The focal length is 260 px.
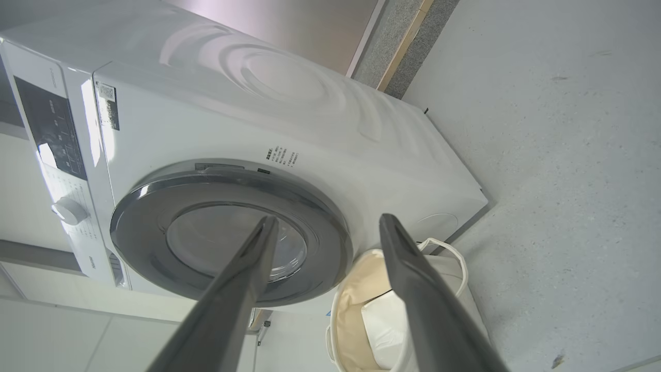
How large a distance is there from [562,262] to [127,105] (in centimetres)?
69.9

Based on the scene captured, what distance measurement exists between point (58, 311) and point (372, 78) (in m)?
2.570

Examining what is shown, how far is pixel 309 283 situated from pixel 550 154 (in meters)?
0.570

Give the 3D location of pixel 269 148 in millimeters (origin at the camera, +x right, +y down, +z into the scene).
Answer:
(-94, -57, 408)

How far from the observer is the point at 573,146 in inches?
16.53

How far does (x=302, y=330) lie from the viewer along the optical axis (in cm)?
144.9

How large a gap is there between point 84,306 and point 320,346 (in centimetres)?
184.9

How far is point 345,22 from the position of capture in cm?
113.8

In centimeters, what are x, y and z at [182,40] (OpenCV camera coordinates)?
(-28.5, -28.2, 48.7)

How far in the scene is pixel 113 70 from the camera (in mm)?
336

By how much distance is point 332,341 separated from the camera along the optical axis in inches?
23.74

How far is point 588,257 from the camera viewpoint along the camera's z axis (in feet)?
1.189

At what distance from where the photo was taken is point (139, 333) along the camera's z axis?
1797mm

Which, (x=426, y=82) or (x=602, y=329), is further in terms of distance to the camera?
(x=426, y=82)

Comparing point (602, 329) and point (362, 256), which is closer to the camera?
point (602, 329)

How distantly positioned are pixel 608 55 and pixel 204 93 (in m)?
0.667

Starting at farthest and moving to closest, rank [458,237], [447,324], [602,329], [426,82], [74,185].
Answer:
[426,82] → [458,237] → [74,185] → [602,329] → [447,324]

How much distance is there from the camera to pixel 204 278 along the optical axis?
62.7 cm

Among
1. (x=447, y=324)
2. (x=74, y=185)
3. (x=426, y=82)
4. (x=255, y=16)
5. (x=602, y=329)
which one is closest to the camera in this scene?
(x=447, y=324)

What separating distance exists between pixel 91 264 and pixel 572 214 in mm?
1025

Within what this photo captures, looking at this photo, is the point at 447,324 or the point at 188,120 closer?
the point at 447,324

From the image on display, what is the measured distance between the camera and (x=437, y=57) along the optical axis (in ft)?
2.910

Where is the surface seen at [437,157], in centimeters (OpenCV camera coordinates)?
(25.0, -6.1, 58.3)
